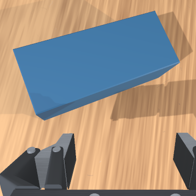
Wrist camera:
**Range to the block?
[A] 0.04 meters
[B] 0.10 meters
[C] 0.16 meters
[D] 0.06 meters**
C

**Alignment to the block, two components please: lateral and vertical.
[A] right: 0.02 meters and down: 0.05 meters
[B] right: 0.02 meters and up: 0.05 meters
[C] left: 0.02 meters and down: 0.05 meters
[D] left: 0.02 meters and up: 0.05 meters**
D

